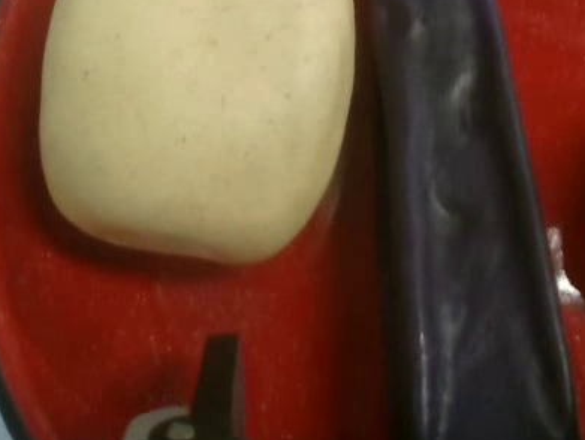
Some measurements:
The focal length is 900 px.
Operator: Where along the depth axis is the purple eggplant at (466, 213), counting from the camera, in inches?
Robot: Looking through the camera, the purple eggplant at (466, 213) is about 7.8 in away.
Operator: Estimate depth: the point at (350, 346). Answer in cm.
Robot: The estimated depth of the point at (350, 346) from the camera is 22.1 cm.
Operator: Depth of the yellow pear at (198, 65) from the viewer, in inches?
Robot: The z-distance from the camera to the yellow pear at (198, 65) is 6.8 in.
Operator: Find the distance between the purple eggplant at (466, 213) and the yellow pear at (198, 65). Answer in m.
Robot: From the purple eggplant at (466, 213) to the yellow pear at (198, 65) it is 0.067 m.
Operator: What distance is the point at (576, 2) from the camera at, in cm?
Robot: The camera is separated from the point at (576, 2) by 24.2 cm.
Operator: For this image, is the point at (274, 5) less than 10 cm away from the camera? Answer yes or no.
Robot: No.
